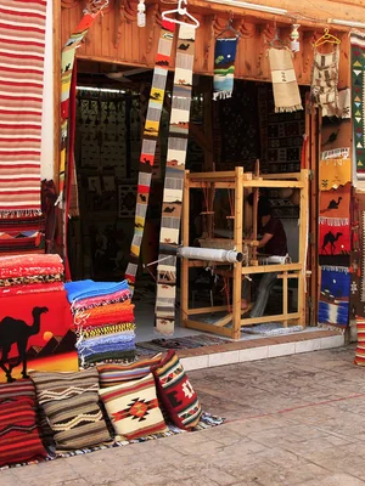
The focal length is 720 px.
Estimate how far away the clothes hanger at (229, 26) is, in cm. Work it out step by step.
Opposite edges: (229, 14), (229, 38)
Physical span ~ 24.7 cm
Span in the image = 38 - 14 = 24 px
Distance = focal length * physical span / span in the image = 720 * 24.7 / 24 = 741.0 cm
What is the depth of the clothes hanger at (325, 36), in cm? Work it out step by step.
Opposite edges: (313, 43), (340, 42)
Physical span ~ 30.9 cm
Span in the image = sqrt((340 - 313)**2 + (43 - 42)**2) = 27 px
Distance = focal length * physical span / span in the image = 720 * 30.9 / 27 = 824.0 cm
